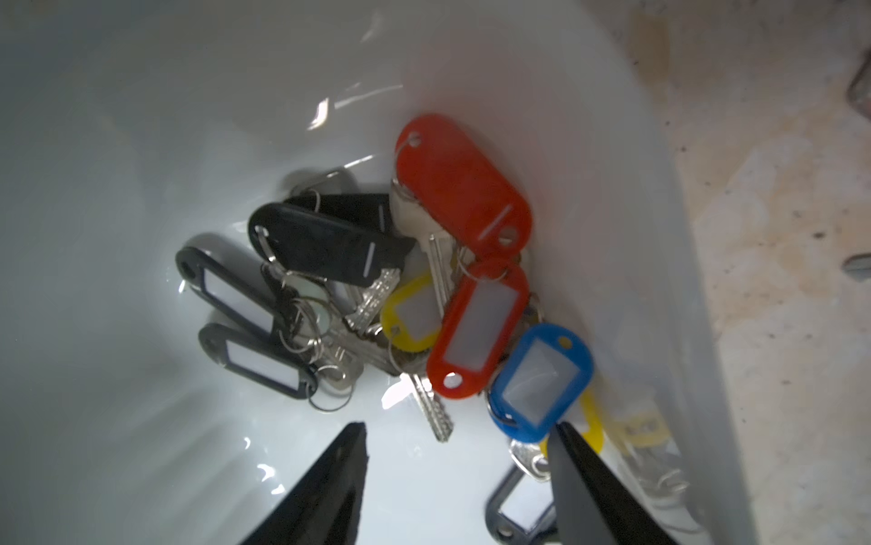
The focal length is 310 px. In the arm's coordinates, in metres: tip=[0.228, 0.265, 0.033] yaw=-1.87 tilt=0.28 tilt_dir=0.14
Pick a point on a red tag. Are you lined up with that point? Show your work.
Red tag: pixel (467, 195)
Going straight down, the gripper lands at: (453, 395)
Error right in the picture ≈ 0.004 m
Error up in the picture ≈ 0.070 m
Picture right, in the arm's axes = (cos(yaw), sin(yaw)) = (cos(-1.87), sin(-1.87)) = (-0.295, -0.956)
Picture up, in the arm's axes = (-sin(yaw), cos(yaw)) = (0.956, -0.295)
Move = error right × picture right + error up × picture up = 0.004 × (-0.295, -0.956) + 0.070 × (0.956, -0.295) = (0.066, -0.024) m
New position = tip + move = (0.228, 0.265) + (0.066, -0.024) = (0.294, 0.241) m
Length of the move = √(0.066² + (-0.024)²) = 0.070 m
Lined up (within 0.02 m)? 0.070 ≥ 0.02, so no
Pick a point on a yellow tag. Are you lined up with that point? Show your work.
Yellow tag: pixel (409, 313)
Going straight down, the gripper lands at: (453, 395)
Error right in the picture ≈ -0.014 m
Error up in the picture ≈ 0.035 m
Picture right, in the arm's axes = (cos(yaw), sin(yaw)) = (cos(-1.87), sin(-1.87)) = (-0.295, -0.956)
Picture up, in the arm's axes = (-sin(yaw), cos(yaw)) = (0.956, -0.295)
Move = error right × picture right + error up × picture up = -0.014 × (-0.295, -0.956) + 0.035 × (0.956, -0.295) = (0.038, 0.003) m
New position = tip + move = (0.228, 0.265) + (0.038, 0.003) = (0.266, 0.268) m
Length of the move = √(0.038² + 0.003²) = 0.038 m
Lined up (within 0.02 m)? 0.038 ≥ 0.02, so no
